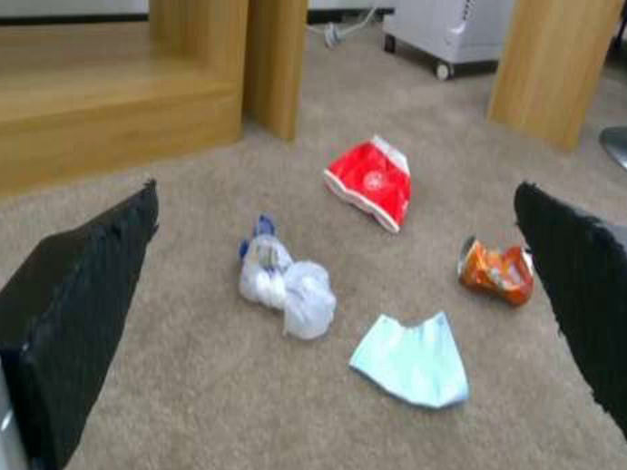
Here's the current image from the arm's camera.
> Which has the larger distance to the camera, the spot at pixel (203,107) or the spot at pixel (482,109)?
The spot at pixel (482,109) is further away.
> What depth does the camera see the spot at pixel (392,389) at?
It's roughly 47.9 cm from the lens.
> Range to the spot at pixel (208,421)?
42.7 cm from the camera.
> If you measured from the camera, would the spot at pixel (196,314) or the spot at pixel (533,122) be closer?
I'd say the spot at pixel (196,314).
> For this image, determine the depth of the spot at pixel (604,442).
The spot at pixel (604,442) sits about 48.9 cm away.
